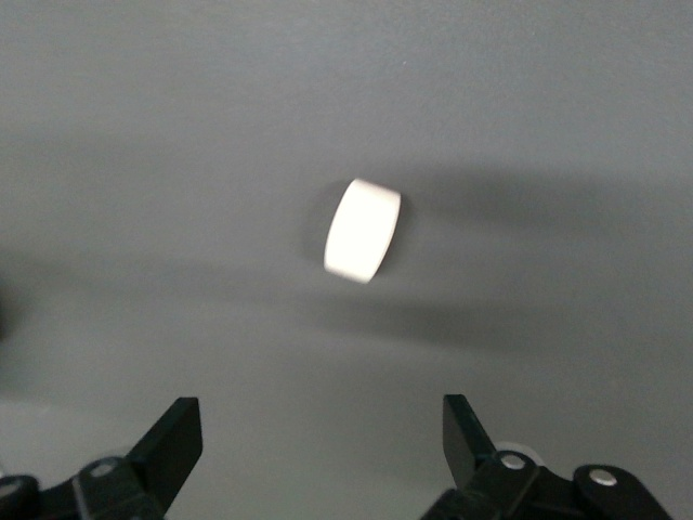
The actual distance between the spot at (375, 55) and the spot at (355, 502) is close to 37.9 cm.
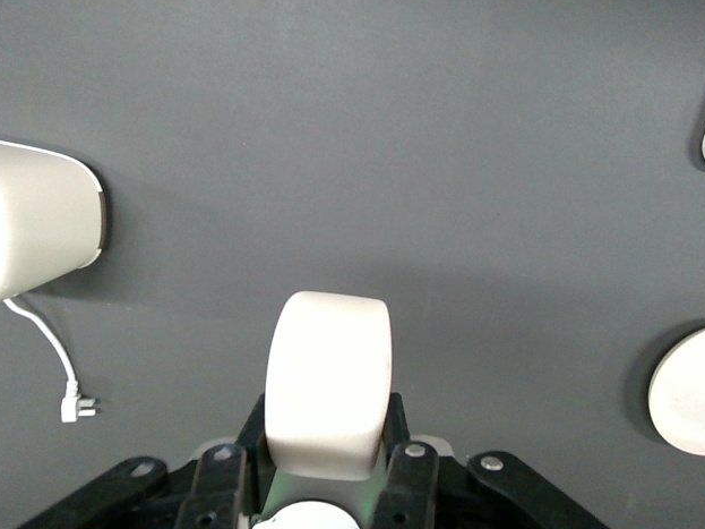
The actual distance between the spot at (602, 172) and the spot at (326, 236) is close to 33.2 cm.
